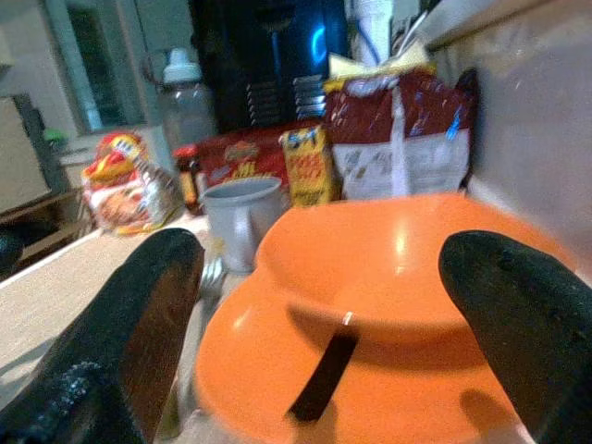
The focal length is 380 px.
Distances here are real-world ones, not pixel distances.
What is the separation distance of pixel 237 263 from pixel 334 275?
105 millimetres

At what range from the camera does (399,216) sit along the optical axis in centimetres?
31.6

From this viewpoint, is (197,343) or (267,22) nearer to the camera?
(197,343)

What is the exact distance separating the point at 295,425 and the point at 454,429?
7.2 centimetres

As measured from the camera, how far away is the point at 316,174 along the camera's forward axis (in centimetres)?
46.2

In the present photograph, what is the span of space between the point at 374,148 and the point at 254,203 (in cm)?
15.9

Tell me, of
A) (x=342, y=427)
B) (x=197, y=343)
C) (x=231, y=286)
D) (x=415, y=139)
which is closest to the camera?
(x=342, y=427)

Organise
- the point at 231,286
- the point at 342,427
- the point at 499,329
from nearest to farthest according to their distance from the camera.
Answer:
the point at 499,329, the point at 342,427, the point at 231,286

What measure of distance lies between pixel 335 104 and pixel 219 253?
221 mm

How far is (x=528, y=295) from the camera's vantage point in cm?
6.9

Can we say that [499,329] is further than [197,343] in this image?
No

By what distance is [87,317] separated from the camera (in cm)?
6.2

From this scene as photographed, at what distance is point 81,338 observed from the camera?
5.8 centimetres

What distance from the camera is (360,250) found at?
0.308 meters

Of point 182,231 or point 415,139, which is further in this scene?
point 415,139

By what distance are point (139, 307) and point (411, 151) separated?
39.3 centimetres

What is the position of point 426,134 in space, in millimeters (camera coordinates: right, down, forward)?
(142, -90, 405)

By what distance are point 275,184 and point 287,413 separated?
0.238 meters

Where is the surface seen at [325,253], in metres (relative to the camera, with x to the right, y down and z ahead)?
(0.024, 0.029, 0.299)

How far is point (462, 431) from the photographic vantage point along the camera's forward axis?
16.4cm

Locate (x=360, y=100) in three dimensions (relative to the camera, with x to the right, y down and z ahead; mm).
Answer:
(73, -132, 423)

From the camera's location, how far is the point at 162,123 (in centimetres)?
60.7

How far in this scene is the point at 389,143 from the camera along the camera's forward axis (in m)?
0.415
